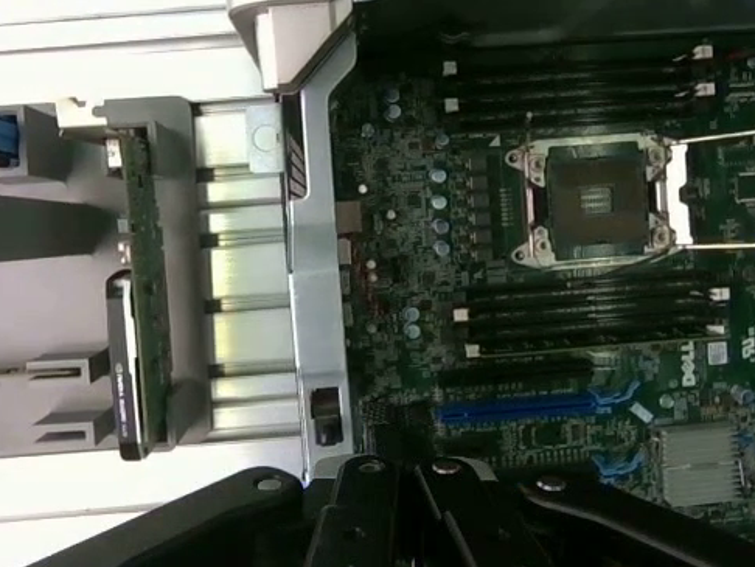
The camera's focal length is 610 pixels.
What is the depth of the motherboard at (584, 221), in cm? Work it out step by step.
True size ≈ 24.6 cm
Edge pixels: (580, 46), (591, 468)
Size in pixels = sqrt((591 - 580)^2 + (468 - 46)^2) = 422 px
Depth = focal length * true size / size in pixels = 610 * 24.6 / 422 = 35.6 cm
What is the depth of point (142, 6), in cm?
36.6
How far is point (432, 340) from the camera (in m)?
0.354
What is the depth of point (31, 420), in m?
0.365
